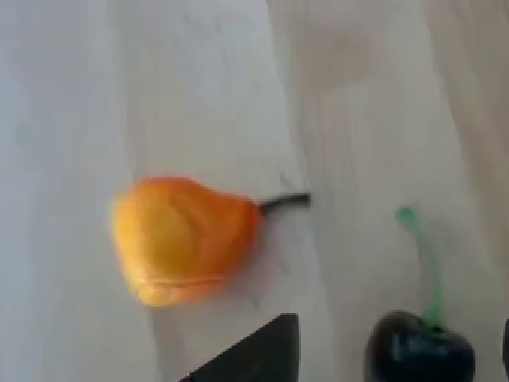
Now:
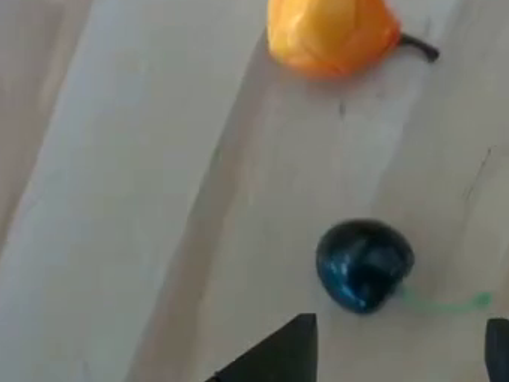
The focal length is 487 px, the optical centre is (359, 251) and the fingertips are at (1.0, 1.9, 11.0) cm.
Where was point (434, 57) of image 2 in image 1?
[308, 200]
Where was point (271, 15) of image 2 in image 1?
[129, 280]
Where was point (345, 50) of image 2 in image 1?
[202, 261]
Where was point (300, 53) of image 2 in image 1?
[166, 291]
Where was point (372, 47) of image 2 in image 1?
[229, 239]
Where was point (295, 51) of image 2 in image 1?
[161, 292]
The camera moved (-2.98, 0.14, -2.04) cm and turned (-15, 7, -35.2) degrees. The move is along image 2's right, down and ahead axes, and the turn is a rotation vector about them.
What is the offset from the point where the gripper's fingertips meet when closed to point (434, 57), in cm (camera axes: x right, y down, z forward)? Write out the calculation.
In image 1: (308, 200)
Lens distortion: small
Without the rotation = (308, 200) rotated by (15, -7, 35.2) degrees = (327, 29)
Shift in x = 327 − 434 = -107 px
Pixels from centre = 327 − 359 = -32 px
Depth = (focal length × move right − pixels from centre × move ahead) / shift = (487 × (-2.98) − (-32) × (-2.04)) / (-107) = (-1451.26 − 65.28) / (-107) = -1516.54 / (-107) = 14.2 cm
Right of the camera = (x − centre x) × depth / focal length = (434 − 359) × 14.2 / 487 = 2.2 cm
Down from the camera = (y − centre y) × depth / focal length = (57 − 251) × 14.2 / 487 = -5.7 cm
Offset = (right, down, depth) − fingertips = (2.2, -5.7, 14.2) − (1.0, 1.9, 11.0) = (1.2, -7.6, 3.2) cm
Is that point where the fingertips would close? no
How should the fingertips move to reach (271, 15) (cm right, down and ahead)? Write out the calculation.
In image 1: (129, 280)
Lens distortion: small
Without the rotation = (129, 280) rotated by (15, -7, 35.2) degrees = (109, -21)
Shift in x = 109 − 271 = -162 px
Pixels from centre = 109 − 359 = -250 px
Depth = (focal length × move right − pixels from centre × move ahead) / shift = (487 × (-2.98) − (-250) × (-2.04)) / (-162) = (-1451.26 − 510) / (-162) = -1961.26 / (-162) = 12.1 cm
Right of the camera = (x − centre x) × depth / focal length = (271 − 359) × 12.1 / 487 = -2.2 cm
Down from the camera = (y − centre y) × depth / focal length = (15 − 251) × 12.1 / 487 = -5.9 cm
Offset = (right, down, depth) − fingertips = (-2.2, -5.9, 12.1) − (1.0, 1.9, 11.0) = (-3.2, -7.8, 1.1) cm
Is that point where the fingertips would close? no
